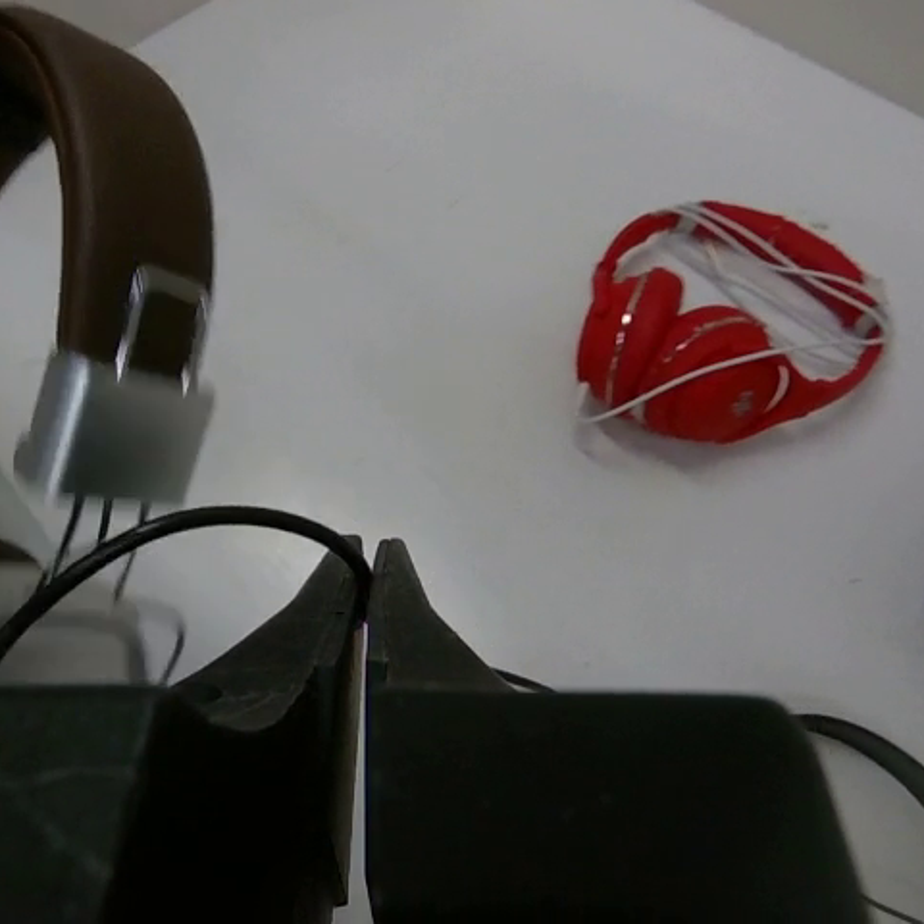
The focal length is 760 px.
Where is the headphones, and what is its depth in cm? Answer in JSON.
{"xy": [701, 374], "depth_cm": 41.3}
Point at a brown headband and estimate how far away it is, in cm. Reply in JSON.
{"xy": [137, 201], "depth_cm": 13.9}
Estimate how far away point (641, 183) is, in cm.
57.2
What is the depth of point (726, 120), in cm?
59.5
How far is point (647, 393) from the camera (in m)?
0.425
